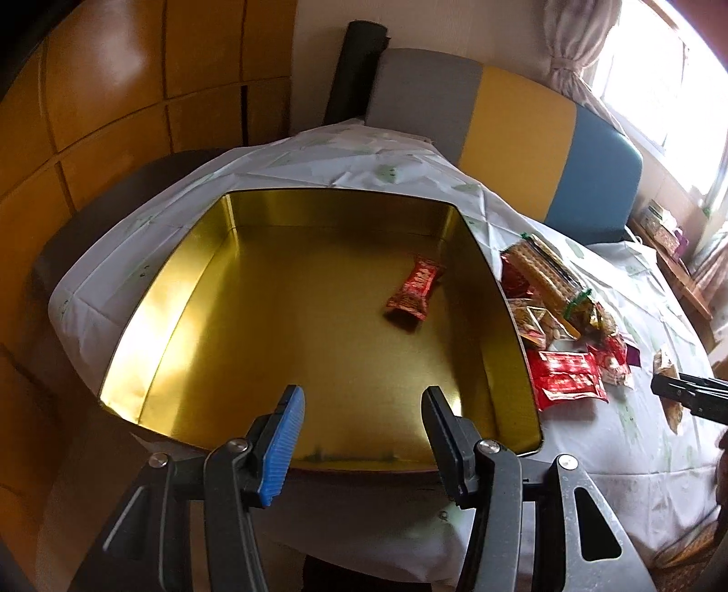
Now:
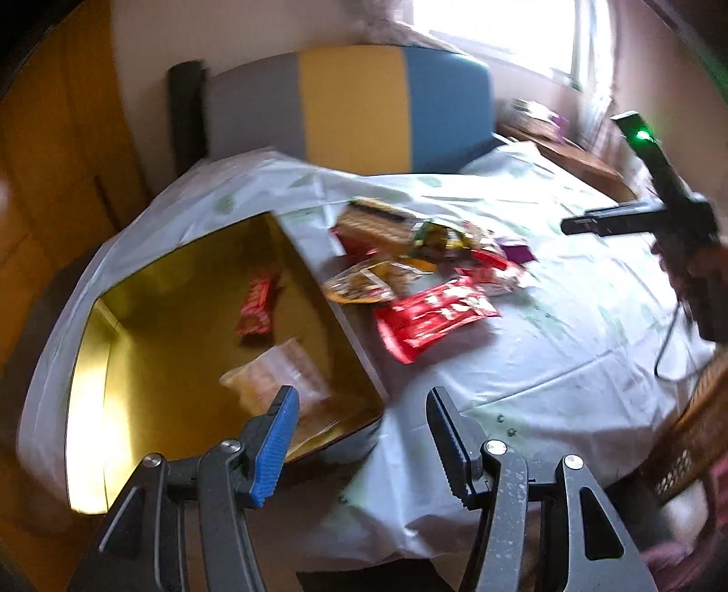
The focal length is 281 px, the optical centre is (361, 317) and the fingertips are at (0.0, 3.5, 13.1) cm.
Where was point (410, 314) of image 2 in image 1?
[550, 367]
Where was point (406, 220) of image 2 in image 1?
[571, 280]
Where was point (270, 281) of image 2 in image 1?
[436, 272]
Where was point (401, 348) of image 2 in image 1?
[537, 394]
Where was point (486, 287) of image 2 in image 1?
[603, 372]
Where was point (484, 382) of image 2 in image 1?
[577, 451]
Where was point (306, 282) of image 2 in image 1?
[470, 291]
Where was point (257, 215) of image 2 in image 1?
[439, 201]
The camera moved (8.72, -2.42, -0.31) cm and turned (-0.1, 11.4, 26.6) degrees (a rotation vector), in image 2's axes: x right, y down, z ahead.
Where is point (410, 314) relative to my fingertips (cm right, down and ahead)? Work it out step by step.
Match in image 1: (550, 367)
Lens distortion: too large to triangulate
Depth by eye ~ 23.9 cm
Right of the camera = (x - centre x) * depth / focal length = (410 - 361) * 23.9 / 281 = 4.2 cm
Down from the camera = (y - centre y) * depth / focal length = (314 - 317) * 23.9 / 281 = -0.3 cm
From the fingertips = (right, down, depth) - fingertips = (4.2, -0.3, 23.9) - (0.0, 3.5, 13.1) = (4.2, -3.8, 10.8) cm
If I closed now, would that point be between the fingertips? no
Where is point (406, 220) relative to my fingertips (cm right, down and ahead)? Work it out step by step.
Match in image 1: (571, 280)
Lens distortion: too large to triangulate
Depth by eye ~ 27.5 cm
Right of the camera ~ 4.7 cm
Down from the camera ~ -10.1 cm
From the fingertips = (right, down, depth) - fingertips = (4.7, -10.1, 27.5) - (0.0, 3.5, 13.1) = (4.7, -13.6, 14.4) cm
If I closed now, would that point be between the fingertips? no
